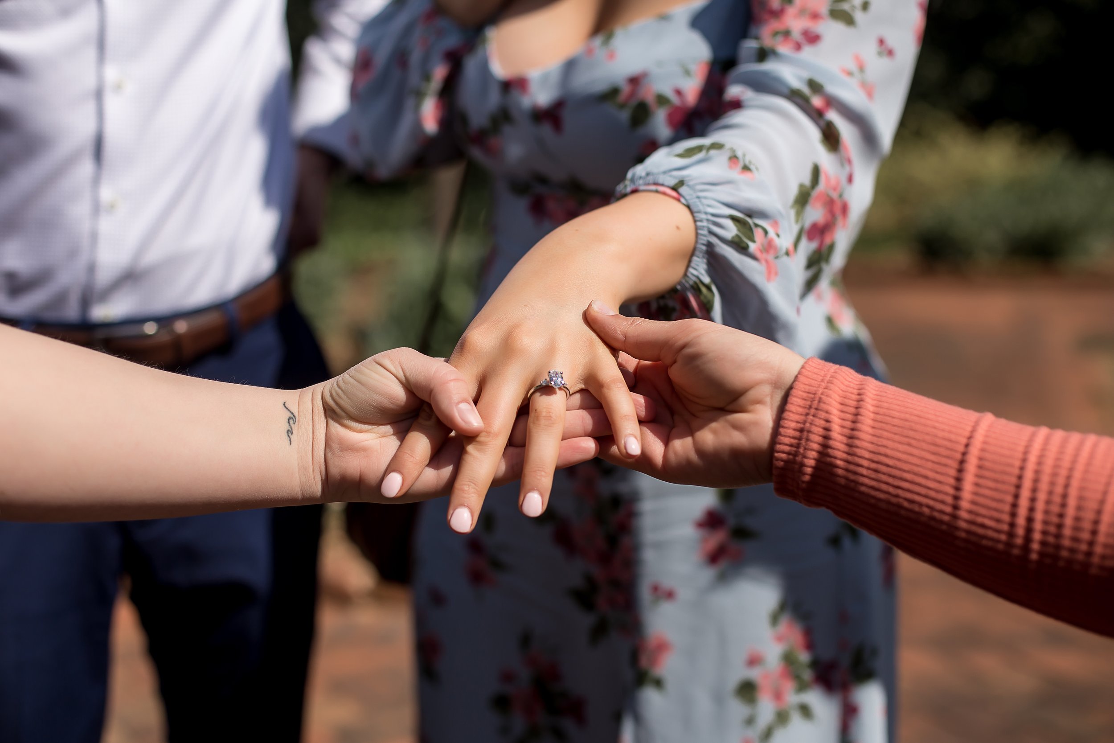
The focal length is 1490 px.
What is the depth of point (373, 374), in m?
0.767
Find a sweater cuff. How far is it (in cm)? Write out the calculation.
Location: (798, 428)
Endpoints: (781, 496), (814, 358)
Size in the image = √((814 - 781)² + (496 - 358)²) = 142 px
Physical size ≈ 7.2 cm
Distance from the camera = focal length · physical size / size in the image = 1490 · 7.2 / 142 = 75.5 cm
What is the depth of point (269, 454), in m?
0.767
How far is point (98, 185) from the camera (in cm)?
98.1
